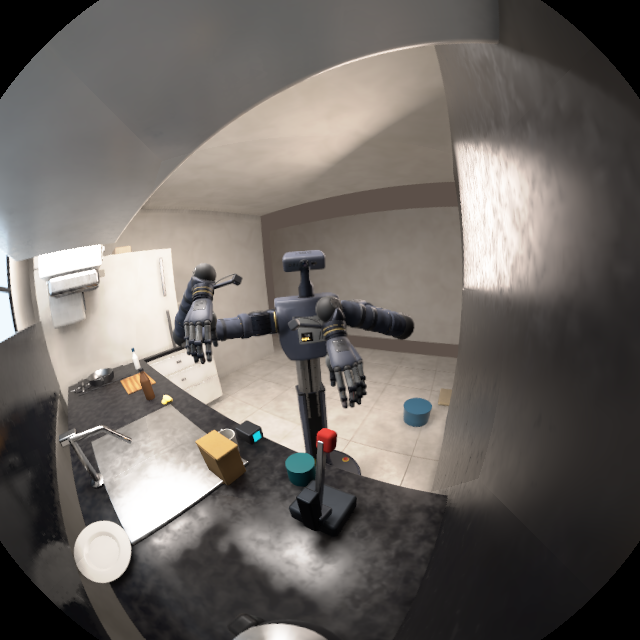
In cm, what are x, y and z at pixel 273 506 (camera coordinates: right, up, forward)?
(-14.9, -59.9, 57.6)

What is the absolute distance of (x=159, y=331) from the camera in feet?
6.919

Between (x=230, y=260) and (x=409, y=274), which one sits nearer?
(x=230, y=260)

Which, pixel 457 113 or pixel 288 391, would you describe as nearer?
pixel 457 113

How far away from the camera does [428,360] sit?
356.5 centimetres

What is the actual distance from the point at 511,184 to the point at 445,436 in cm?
188.3

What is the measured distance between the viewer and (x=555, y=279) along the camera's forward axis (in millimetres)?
132

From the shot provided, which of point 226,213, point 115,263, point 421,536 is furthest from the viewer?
point 226,213

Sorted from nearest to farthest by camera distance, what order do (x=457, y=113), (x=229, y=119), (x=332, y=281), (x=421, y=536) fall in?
(x=229, y=119), (x=421, y=536), (x=457, y=113), (x=332, y=281)

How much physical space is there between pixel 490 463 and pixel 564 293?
11.18 inches

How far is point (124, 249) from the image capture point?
68.81 inches

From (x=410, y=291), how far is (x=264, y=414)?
3.467 metres

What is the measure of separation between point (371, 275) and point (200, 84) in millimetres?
4766

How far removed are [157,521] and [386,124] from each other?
2423mm

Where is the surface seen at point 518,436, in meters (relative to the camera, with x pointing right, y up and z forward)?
(0.227, -0.133, 0.176)

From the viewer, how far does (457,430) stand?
82.5cm

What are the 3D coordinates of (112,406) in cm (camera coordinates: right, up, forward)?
(-138.7, -57.8, 105.5)

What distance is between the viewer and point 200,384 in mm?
2524

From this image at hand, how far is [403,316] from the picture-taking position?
0.761m

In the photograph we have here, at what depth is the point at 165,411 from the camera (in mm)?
1066

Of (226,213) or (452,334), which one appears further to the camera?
(452,334)

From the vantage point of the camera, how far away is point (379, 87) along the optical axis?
816 millimetres

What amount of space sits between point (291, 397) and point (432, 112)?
127.13 inches
